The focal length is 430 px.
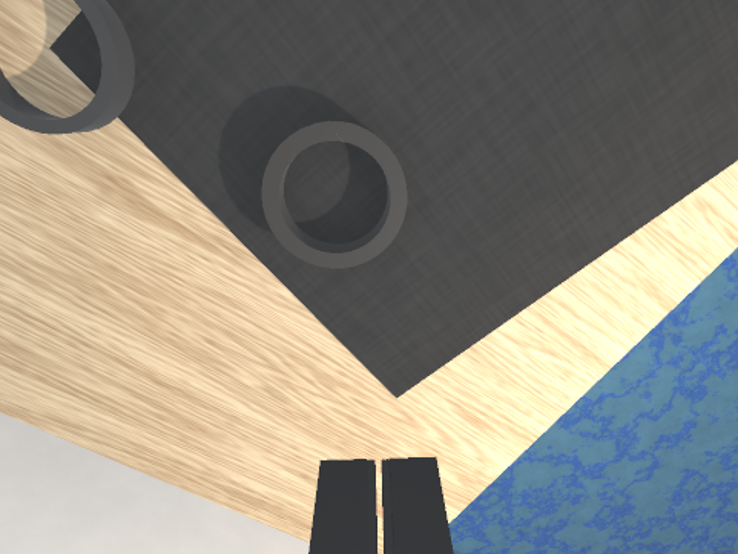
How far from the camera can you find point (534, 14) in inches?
11.35

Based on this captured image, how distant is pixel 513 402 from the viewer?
400 millimetres

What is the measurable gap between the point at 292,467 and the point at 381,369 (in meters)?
0.14

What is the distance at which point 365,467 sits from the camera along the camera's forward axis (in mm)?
92

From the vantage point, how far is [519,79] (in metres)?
0.30

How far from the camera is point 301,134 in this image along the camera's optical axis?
28.5 centimetres

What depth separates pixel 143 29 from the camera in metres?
0.28

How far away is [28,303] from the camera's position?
1.130 feet

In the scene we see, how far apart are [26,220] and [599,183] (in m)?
0.42

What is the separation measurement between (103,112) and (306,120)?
0.406ft

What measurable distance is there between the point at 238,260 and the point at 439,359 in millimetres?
188

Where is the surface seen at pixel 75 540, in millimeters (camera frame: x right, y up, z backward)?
(-339, -307, -493)

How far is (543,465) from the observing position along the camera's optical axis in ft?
4.67

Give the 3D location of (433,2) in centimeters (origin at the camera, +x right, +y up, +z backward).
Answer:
(4.1, 17.3, -28.4)

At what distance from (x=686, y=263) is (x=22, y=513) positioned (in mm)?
725

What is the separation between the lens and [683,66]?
0.30m

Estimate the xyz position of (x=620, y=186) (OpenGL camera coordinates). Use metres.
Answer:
(0.191, 0.068, -0.330)
